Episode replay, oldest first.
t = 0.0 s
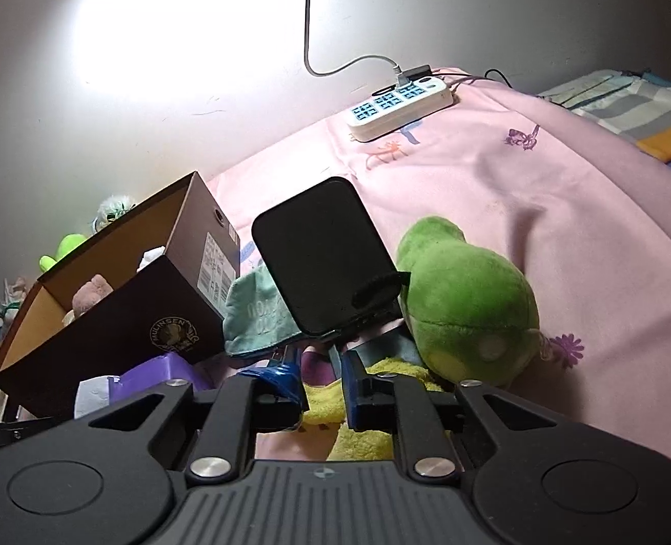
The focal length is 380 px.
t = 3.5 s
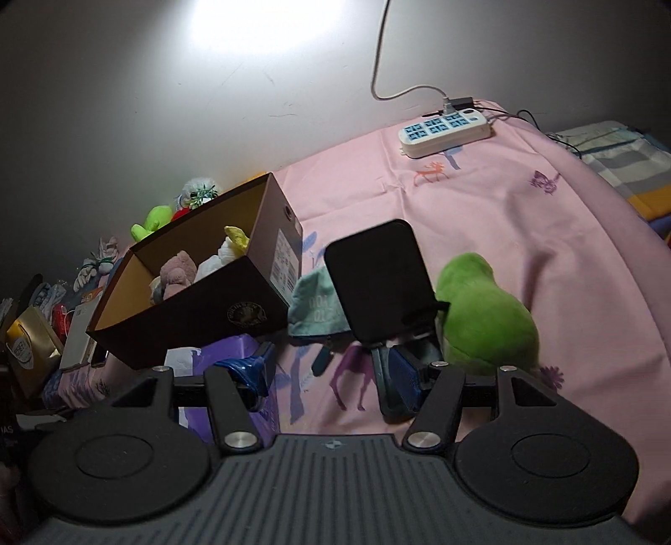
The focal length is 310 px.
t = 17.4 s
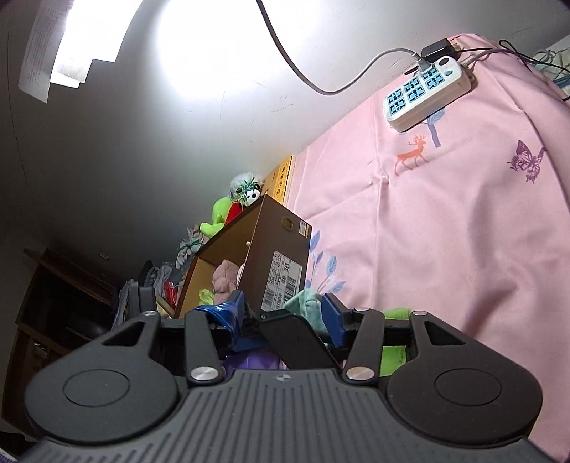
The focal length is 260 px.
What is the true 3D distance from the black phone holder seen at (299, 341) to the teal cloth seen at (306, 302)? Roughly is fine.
112 mm
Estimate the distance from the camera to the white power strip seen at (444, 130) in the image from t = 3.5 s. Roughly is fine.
498 mm
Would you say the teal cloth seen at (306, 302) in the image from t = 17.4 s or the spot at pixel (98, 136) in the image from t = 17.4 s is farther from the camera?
the spot at pixel (98, 136) in the image from t = 17.4 s
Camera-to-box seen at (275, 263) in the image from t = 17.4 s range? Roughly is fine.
409 mm
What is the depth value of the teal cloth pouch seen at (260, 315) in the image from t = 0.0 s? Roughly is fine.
330 mm
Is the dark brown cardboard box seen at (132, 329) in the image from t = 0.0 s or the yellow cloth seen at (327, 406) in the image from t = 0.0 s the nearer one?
the yellow cloth
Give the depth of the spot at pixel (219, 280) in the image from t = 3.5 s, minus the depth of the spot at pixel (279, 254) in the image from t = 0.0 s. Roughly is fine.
69 mm
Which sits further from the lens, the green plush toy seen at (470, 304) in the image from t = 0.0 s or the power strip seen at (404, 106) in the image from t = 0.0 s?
the power strip
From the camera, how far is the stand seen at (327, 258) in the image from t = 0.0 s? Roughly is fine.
232 mm
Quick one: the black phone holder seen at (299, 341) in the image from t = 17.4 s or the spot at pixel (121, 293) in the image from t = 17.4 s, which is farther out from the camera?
the spot at pixel (121, 293) in the image from t = 17.4 s
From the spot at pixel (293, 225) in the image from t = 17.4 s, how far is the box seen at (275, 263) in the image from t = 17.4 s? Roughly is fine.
88 mm
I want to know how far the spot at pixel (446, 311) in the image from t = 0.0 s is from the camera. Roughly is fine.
187 mm
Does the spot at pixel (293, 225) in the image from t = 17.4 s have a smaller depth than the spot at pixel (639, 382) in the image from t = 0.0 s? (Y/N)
N
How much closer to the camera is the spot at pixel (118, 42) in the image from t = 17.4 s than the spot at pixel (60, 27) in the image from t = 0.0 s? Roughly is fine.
138 mm
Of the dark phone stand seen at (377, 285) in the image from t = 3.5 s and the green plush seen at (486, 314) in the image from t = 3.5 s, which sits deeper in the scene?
the dark phone stand
